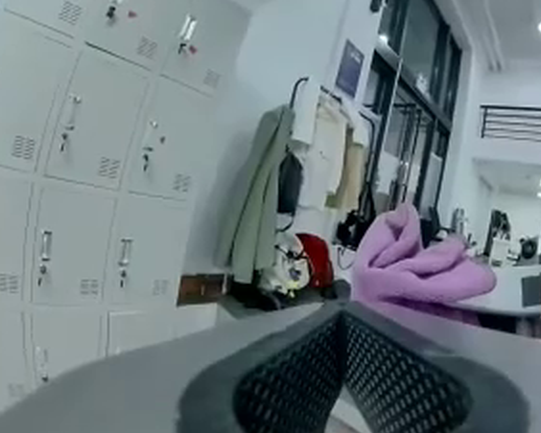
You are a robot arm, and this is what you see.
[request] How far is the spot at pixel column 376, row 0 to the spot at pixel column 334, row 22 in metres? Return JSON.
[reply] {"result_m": 0.71}
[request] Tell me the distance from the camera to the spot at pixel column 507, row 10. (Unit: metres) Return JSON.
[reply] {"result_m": 3.39}
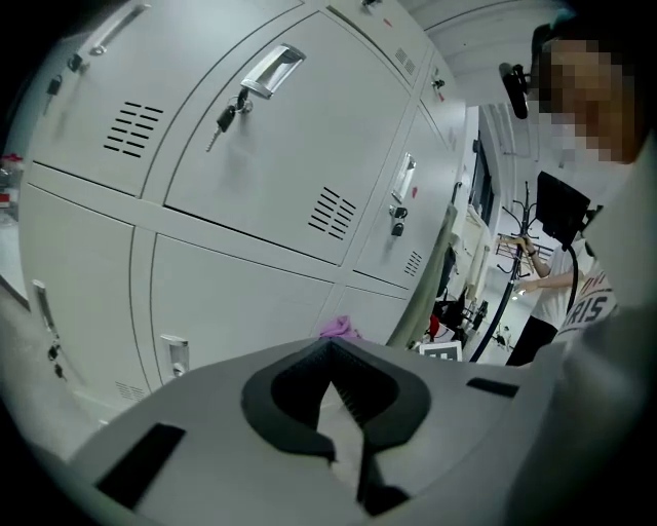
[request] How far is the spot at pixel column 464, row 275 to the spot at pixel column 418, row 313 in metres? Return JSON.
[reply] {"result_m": 0.53}
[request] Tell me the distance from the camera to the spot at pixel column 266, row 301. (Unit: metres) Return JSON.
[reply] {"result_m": 0.22}
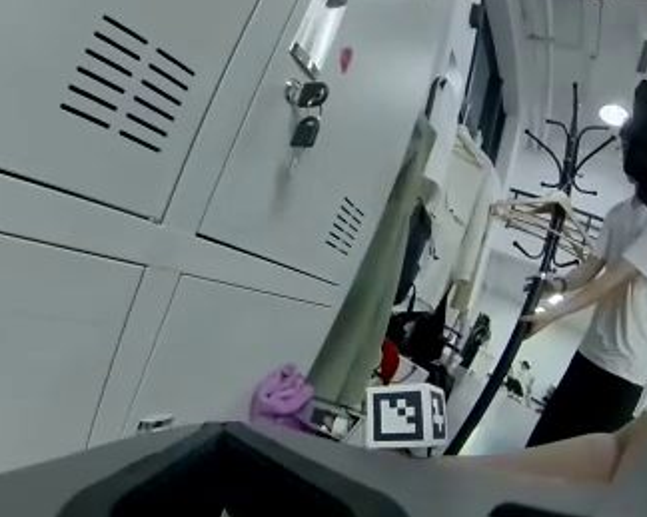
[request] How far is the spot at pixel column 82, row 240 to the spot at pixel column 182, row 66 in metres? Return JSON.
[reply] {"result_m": 0.13}
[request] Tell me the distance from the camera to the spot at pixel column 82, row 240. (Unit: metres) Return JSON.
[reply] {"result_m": 0.14}
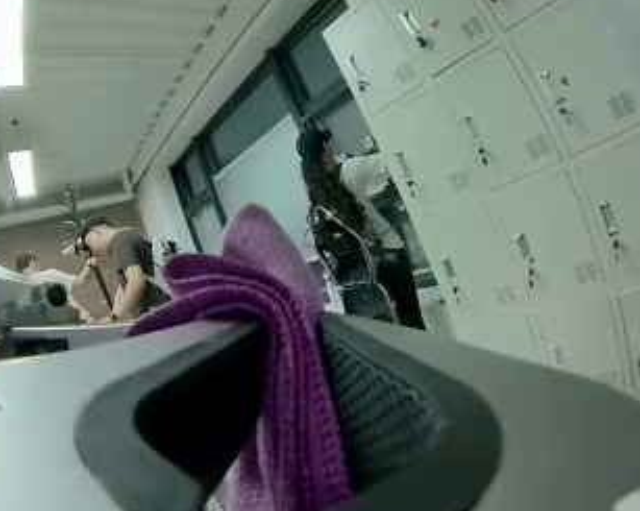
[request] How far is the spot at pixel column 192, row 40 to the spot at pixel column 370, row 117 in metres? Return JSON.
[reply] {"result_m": 2.06}
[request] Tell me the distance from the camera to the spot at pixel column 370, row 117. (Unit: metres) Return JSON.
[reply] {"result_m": 1.20}
